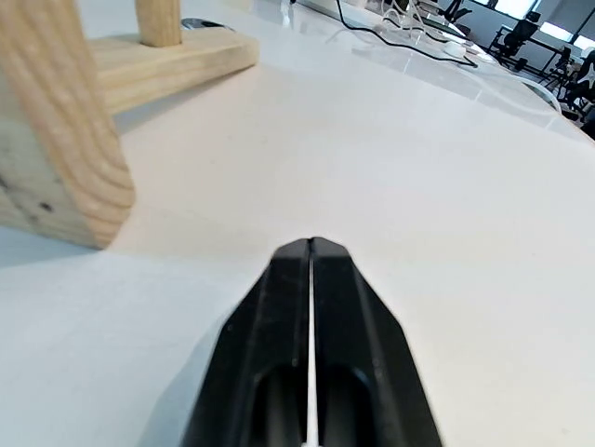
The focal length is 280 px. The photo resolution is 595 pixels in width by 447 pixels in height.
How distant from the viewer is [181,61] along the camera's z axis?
177 mm

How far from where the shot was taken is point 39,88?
76 mm

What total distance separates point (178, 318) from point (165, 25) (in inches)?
7.13

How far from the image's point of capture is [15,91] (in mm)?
70

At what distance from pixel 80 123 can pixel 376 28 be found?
779mm

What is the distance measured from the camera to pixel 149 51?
16.7 cm

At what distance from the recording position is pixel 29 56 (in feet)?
0.23

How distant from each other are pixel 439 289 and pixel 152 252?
5.36 inches

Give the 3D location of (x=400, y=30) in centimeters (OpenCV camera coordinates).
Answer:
(27.0, -56.4, 76.9)

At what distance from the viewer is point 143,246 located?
0.382 ft

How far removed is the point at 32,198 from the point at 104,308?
0.04 metres

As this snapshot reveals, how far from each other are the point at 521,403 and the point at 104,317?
0.525 ft

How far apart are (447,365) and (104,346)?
126 millimetres

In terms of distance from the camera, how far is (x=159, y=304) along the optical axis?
10.3 cm

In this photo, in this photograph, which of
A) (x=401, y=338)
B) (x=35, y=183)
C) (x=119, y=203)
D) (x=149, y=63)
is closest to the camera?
(x=401, y=338)

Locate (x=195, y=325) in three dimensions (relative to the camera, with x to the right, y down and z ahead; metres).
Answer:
(-0.038, 0.031, 0.101)

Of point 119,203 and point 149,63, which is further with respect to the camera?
point 149,63

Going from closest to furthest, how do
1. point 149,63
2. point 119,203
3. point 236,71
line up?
point 119,203 → point 149,63 → point 236,71

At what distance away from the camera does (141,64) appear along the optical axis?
0.15m

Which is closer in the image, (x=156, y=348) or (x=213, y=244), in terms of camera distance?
(x=156, y=348)

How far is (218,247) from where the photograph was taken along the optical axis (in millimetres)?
126

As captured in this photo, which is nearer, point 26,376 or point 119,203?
point 26,376

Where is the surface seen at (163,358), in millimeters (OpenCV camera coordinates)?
(-45, 39, 92)
